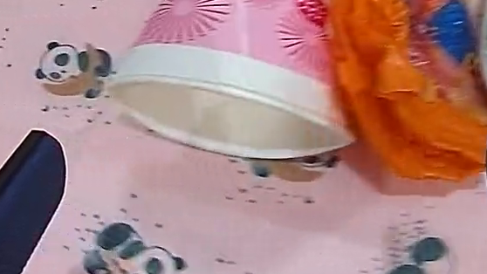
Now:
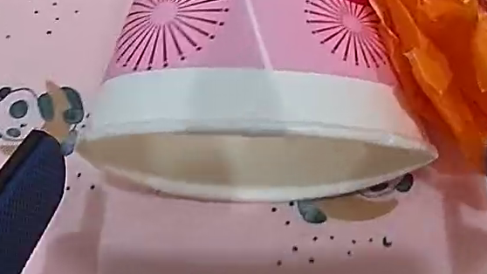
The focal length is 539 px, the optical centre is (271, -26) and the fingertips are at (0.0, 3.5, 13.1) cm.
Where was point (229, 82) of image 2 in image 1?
[219, 62]
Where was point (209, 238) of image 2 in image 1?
[183, 172]
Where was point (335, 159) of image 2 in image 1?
[283, 131]
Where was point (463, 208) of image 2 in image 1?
[368, 187]
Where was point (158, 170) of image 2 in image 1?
[157, 116]
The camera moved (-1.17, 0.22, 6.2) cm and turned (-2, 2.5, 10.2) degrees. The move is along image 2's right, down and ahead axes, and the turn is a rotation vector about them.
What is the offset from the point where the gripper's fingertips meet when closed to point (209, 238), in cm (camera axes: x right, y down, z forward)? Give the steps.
In image 1: (183, 172)
Lens distortion: too large to triangulate
Estimated depth ~ 13.6 cm
Right of the camera ~ -1.7 cm
Down from the camera ~ 7.3 cm
Offset = (right, down, depth) - fingertips = (-1.7, 7.3, 13.6) - (0.0, 3.5, 13.1) = (-1.7, 3.8, 0.5) cm
Is that point where the fingertips would close? no
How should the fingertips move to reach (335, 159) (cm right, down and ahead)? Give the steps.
In image 1: (283, 131)
Lens distortion: small
With the camera's turn undone = (283, 131) rotated by (2, -2.5, -10.2) degrees = (285, 108)
Shift in y = 108 - 159 = -51 px
Pixels from centre = 108 - (-26) = 134 px
Depth = (focal length * move down - pixels from centre * move ahead) / shift = (539 * 0.22 - 134 * 6.2) / (-51) = (118.58 - 830.8) / (-51) = -712.22 / (-51) = 14.0 cm
Right of the camera ~ 1.7 cm
Down from the camera ~ 5.0 cm
Offset = (right, down, depth) - fingertips = (1.7, 5.0, 14.0) - (0.0, 3.5, 13.1) = (1.7, 1.5, 0.9) cm
Is that point where the fingertips would close? maybe
